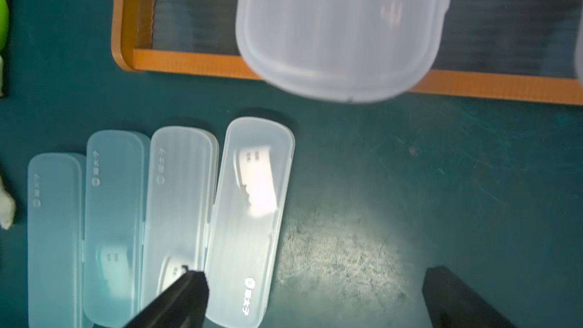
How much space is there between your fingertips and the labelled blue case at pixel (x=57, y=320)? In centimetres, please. 40.1 centimetres, roughly.
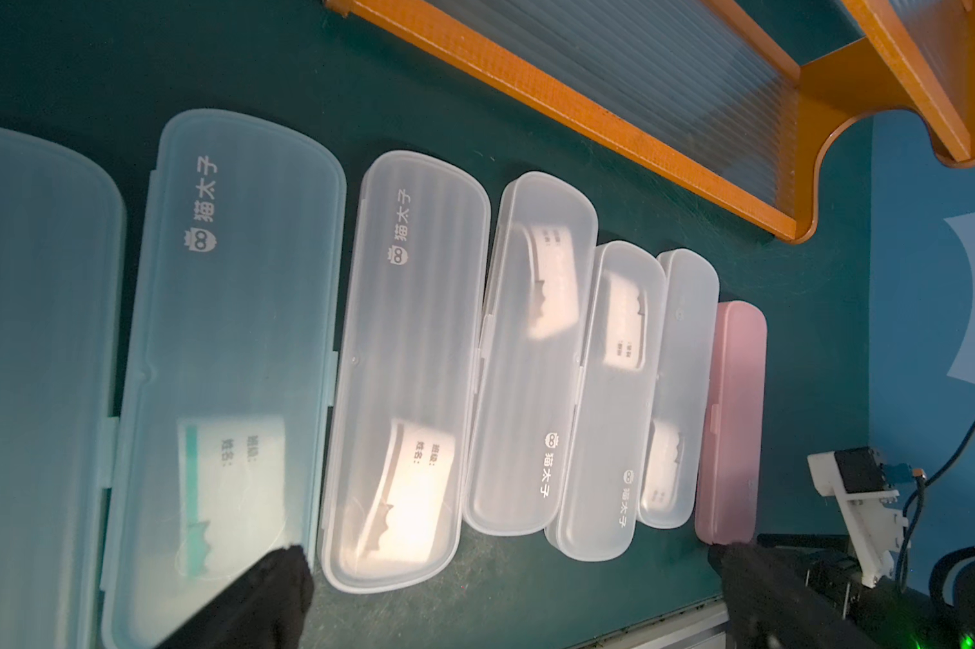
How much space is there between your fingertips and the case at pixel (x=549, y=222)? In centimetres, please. 21.3 centimetres, roughly.
